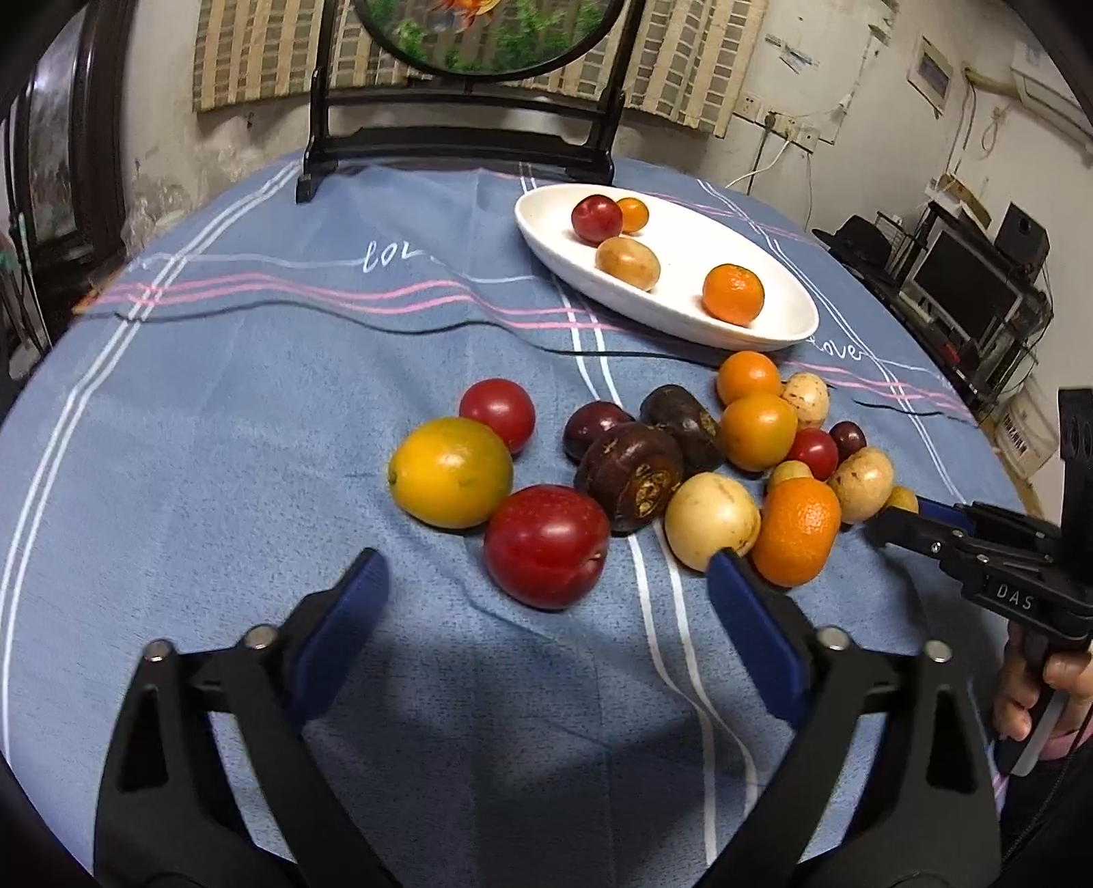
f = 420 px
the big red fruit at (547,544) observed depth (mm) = 114
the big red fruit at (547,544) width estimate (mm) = 38
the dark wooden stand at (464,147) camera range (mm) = 399
